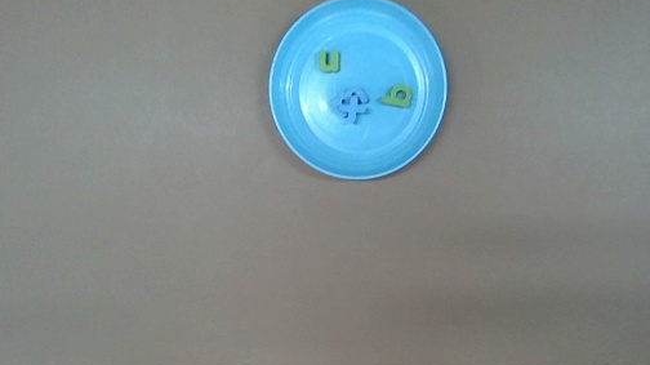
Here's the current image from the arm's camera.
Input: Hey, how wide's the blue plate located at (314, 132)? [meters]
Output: 0.200m
